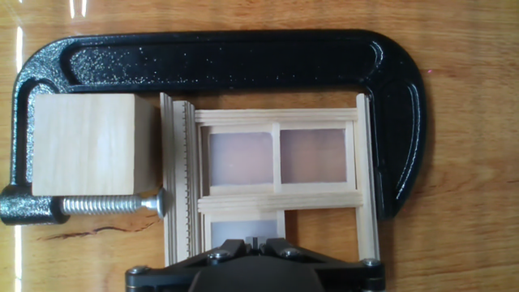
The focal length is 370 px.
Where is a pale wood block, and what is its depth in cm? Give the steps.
Pixel: (96, 158)
Edges: (96, 94), (96, 195)
Apparent size = 195 - 94 = 101 px
Physical size ≈ 6.0 cm
Distance from the camera = focal length * physical size / apparent size = 370 * 6.0 / 101 = 22.0 cm
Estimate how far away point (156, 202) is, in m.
0.249
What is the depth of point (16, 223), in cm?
25.0
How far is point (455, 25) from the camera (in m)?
0.287
